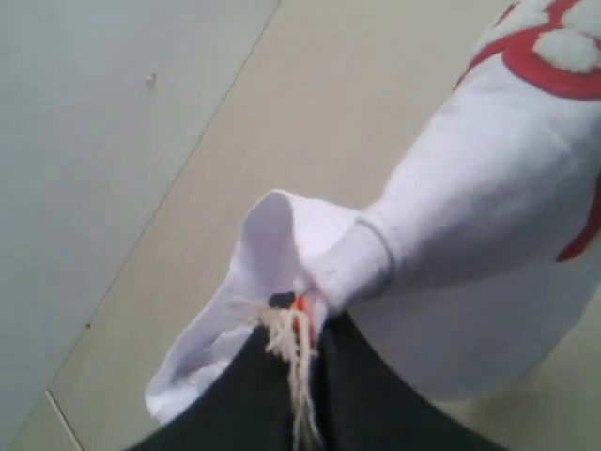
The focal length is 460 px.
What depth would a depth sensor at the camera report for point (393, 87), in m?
0.577 m
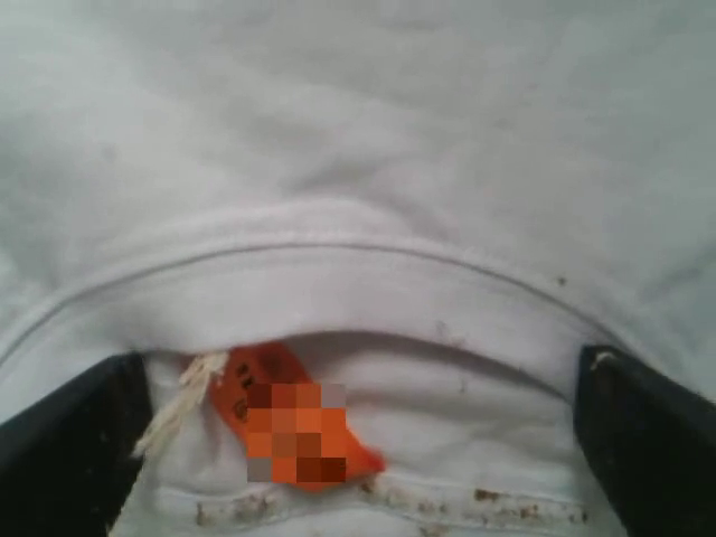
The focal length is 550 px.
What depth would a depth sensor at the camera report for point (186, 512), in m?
0.119 m
